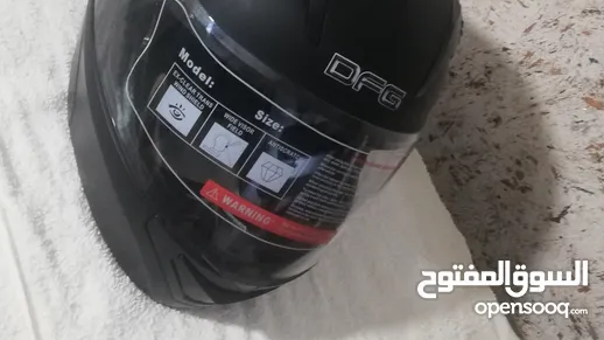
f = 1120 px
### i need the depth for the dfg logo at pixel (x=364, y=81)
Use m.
0.681

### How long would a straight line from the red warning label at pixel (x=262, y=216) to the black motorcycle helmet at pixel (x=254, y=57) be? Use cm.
10.7

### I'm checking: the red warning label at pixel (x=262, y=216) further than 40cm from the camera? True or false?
True.

